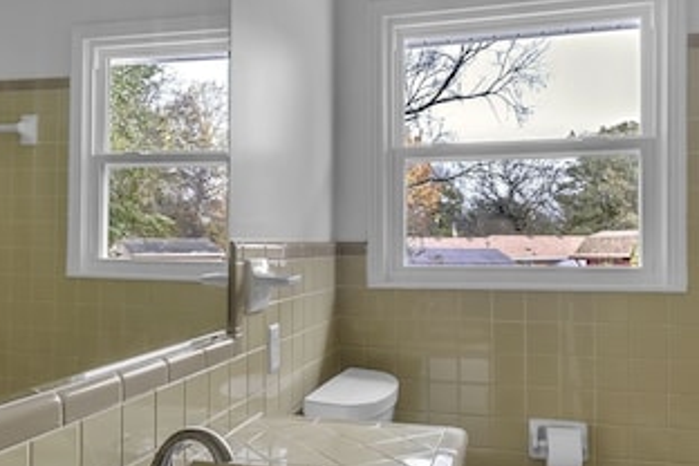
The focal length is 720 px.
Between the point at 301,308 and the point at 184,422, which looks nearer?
the point at 184,422

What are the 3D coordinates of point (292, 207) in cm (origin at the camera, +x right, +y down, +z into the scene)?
(-18, -8, 221)

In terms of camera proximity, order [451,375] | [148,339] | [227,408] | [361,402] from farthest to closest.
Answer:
1. [451,375]
2. [361,402]
3. [227,408]
4. [148,339]

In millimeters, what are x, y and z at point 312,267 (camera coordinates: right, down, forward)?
(-127, 117, 2396)

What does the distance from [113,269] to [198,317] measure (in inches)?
13.4

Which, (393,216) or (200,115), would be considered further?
(393,216)

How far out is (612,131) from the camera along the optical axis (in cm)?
253

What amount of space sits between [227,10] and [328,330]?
49.7 inches

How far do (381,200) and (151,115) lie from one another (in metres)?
1.44

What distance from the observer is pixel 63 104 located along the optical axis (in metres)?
1.09

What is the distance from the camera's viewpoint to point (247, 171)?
71.9 inches

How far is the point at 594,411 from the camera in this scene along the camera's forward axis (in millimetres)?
2471

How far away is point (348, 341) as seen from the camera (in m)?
2.69

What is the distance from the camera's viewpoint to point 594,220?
2.54 m

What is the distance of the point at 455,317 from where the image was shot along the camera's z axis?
2602mm

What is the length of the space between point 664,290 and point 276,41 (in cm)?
150

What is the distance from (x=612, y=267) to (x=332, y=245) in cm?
98

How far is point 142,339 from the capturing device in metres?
1.29

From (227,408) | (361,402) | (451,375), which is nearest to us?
(227,408)

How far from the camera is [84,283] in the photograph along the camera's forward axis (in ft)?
3.73

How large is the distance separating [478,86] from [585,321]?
0.93 metres

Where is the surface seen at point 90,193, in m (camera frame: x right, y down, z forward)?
(-0.42, -0.06, 1.15)

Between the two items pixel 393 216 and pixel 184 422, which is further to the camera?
pixel 393 216
